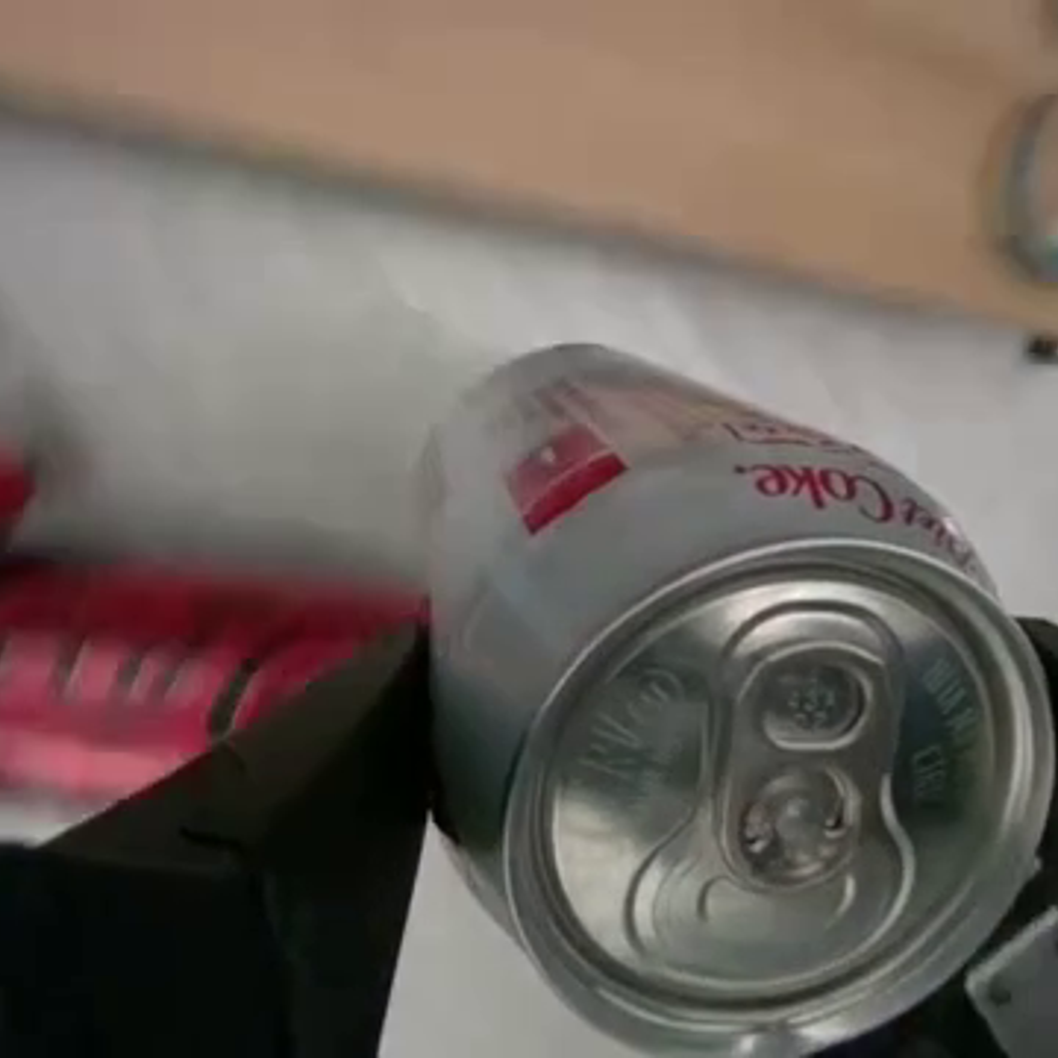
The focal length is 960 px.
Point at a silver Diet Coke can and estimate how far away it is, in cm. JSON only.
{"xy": [724, 706], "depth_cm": 8.4}
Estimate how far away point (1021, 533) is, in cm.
33.6
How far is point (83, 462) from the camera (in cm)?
26.0
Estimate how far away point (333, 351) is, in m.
0.27
